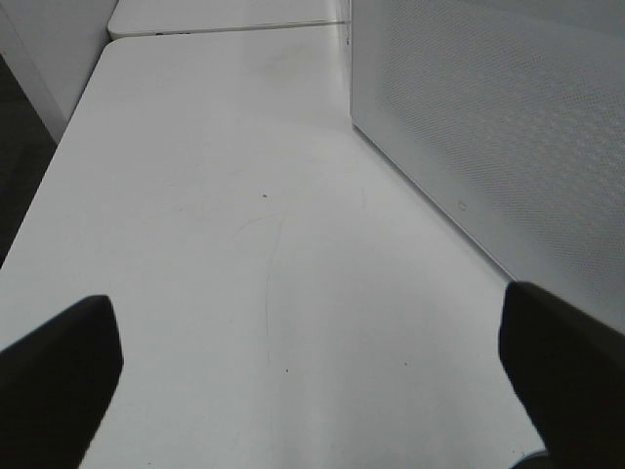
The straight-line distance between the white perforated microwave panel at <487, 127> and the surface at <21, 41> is 46.6cm.
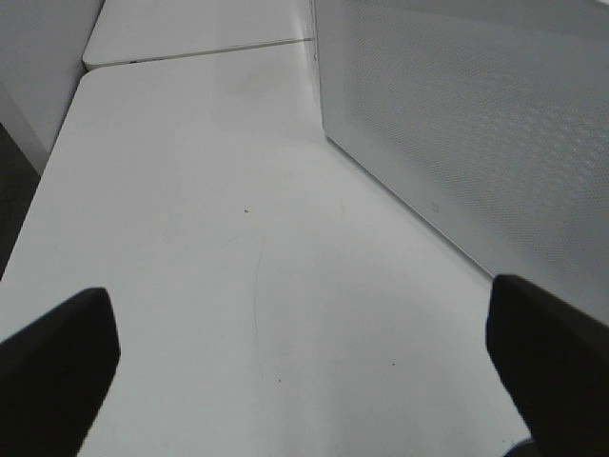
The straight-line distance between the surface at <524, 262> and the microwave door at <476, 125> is 11.4cm.
